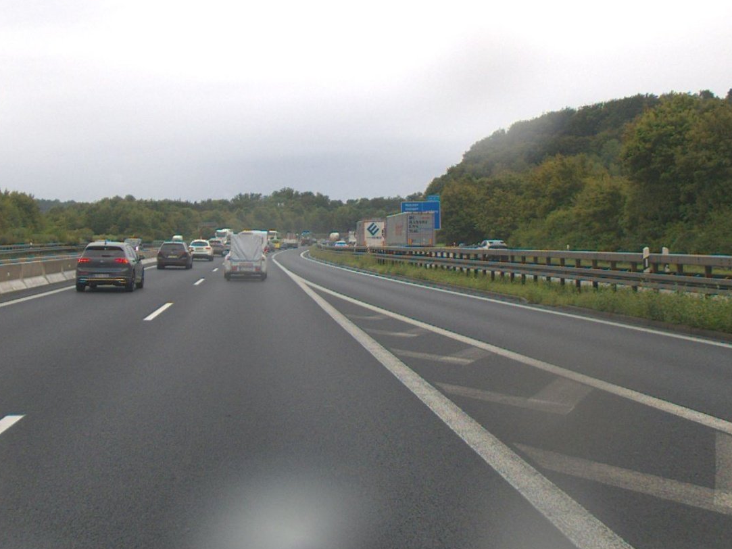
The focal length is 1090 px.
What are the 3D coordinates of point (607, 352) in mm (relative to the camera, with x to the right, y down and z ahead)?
(3400, 1049, 15830)

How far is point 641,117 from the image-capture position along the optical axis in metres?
70.7

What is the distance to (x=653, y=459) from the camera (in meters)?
8.13

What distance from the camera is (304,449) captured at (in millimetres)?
8228

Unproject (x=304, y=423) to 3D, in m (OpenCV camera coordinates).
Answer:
(-0.53, 1.21, 9.32)

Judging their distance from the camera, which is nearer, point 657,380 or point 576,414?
point 576,414

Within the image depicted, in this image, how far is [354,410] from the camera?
10096 mm

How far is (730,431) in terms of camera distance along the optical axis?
938cm

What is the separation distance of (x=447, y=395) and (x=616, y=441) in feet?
8.87

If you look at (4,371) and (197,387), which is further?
(4,371)

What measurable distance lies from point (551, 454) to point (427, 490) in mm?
1482

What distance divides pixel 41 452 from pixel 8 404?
2.45 m

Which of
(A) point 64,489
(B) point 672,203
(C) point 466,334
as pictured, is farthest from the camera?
(B) point 672,203

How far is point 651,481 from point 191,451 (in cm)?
322

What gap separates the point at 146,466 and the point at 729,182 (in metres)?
56.7

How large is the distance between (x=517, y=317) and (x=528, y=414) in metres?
13.4

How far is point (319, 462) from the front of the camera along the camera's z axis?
25.3ft

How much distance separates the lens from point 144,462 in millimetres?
7618

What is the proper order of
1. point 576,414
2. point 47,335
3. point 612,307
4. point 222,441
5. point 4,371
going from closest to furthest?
1. point 222,441
2. point 576,414
3. point 4,371
4. point 47,335
5. point 612,307

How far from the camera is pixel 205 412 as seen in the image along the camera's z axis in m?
9.84

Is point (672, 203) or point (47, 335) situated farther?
point (672, 203)

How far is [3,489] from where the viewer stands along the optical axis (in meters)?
6.64

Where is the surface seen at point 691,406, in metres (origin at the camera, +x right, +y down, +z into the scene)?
(3.12, 1.20, 10.87)
